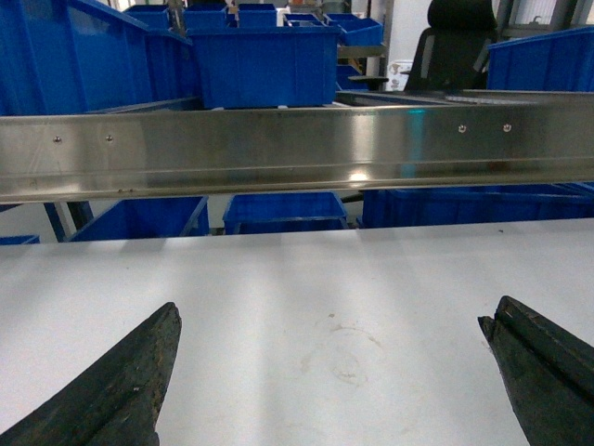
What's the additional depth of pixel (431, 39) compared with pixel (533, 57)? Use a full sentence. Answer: Pixel (431, 39) is farther from the camera than pixel (533, 57) by 27.1 in.
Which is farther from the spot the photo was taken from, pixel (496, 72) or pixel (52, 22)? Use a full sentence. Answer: Between pixel (496, 72) and pixel (52, 22), the more distant from the lens is pixel (496, 72).
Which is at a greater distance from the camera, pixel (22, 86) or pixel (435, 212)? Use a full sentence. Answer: Given pixel (22, 86) and pixel (435, 212), the farther one from the lens is pixel (435, 212).
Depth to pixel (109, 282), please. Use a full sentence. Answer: In this image, the depth of pixel (109, 282) is roughly 17.6 in.
